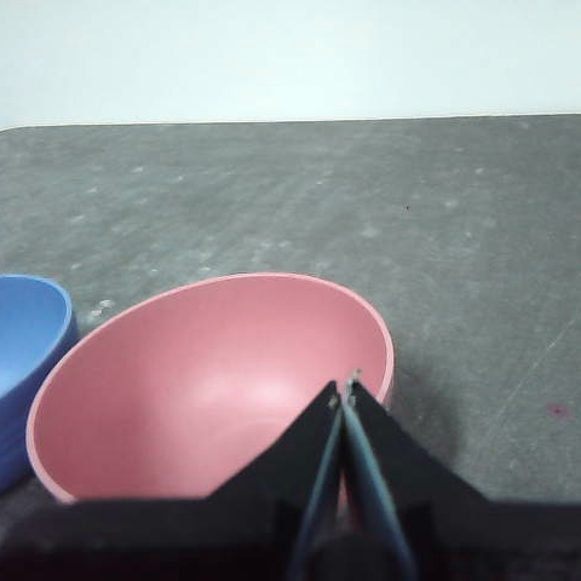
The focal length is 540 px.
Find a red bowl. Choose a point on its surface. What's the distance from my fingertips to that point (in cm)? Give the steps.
Where the fingertips would meet: at (343, 394), depth: about 13.4 cm
Red bowl: at (177, 392), depth: about 29.1 cm
Forward = object depth - fingertip depth = 29.1 - 13.4 = 15.7 cm
Right of the fingertips: about -8.9 cm
Down from the fingertips: about 3.0 cm
Distance = sqrt(forward^2 + right^2 + down^2) = sqrt(15.7^2 + (-8.9)^2 + 3.0^2) = 18.3 cm
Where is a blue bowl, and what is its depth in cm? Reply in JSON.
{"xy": [12, 321], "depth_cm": 33.4}
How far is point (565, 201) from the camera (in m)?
0.487
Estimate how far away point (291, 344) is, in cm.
29.8
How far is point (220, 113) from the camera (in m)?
0.846
